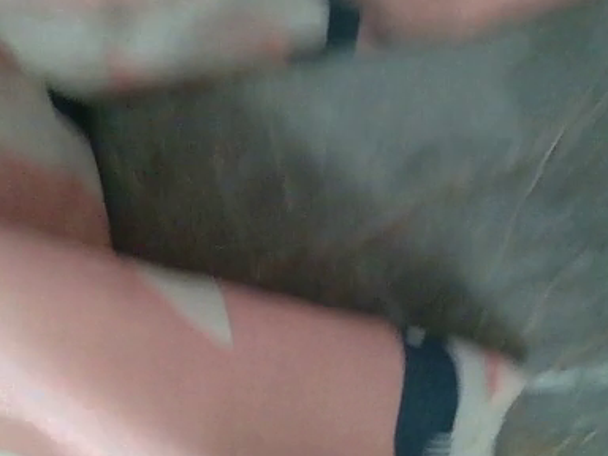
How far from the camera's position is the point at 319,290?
0.17 metres

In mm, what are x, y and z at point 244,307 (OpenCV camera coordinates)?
(-12, 17, 133)

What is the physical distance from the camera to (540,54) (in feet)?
0.43

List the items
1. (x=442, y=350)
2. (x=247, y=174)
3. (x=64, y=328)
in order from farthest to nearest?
(x=247, y=174), (x=442, y=350), (x=64, y=328)

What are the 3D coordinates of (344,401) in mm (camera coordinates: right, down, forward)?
(9, 39, 135)

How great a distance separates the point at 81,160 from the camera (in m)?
0.18

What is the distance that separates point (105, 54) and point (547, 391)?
5.66 inches

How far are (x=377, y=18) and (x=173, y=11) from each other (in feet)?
0.18

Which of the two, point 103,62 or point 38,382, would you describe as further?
point 103,62

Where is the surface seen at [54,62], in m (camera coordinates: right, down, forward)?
(-0.064, -0.042, 0.171)

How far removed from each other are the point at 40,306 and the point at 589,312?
4.66 inches

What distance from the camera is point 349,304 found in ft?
0.54

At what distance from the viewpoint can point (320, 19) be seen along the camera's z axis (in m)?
0.15

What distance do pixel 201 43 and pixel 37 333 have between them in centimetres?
8.3

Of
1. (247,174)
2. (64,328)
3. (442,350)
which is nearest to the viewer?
(64,328)

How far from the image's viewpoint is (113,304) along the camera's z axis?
12.5cm

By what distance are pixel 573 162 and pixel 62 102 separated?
0.13 metres

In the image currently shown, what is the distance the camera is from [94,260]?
0.13 m

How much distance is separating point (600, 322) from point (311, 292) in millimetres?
75

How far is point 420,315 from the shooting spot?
0.518 ft

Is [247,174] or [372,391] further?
[247,174]

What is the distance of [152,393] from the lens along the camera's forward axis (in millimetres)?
123

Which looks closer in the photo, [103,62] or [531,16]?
[531,16]
